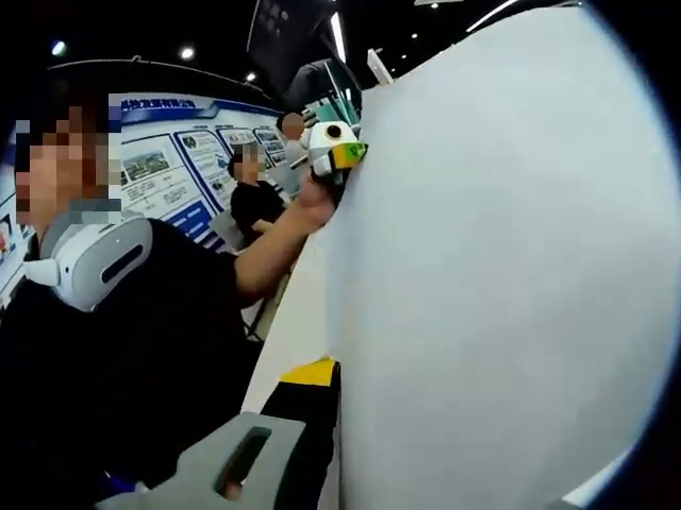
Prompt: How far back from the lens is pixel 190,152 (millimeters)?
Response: 1633 millimeters

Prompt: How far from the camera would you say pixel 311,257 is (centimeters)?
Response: 29.4 centimeters

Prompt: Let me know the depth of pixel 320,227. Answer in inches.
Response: 14.6 inches

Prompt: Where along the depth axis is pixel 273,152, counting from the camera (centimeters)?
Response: 347.2 centimeters

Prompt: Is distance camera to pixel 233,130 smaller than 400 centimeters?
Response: Yes

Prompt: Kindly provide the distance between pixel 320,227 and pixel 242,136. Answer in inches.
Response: 123.9 inches

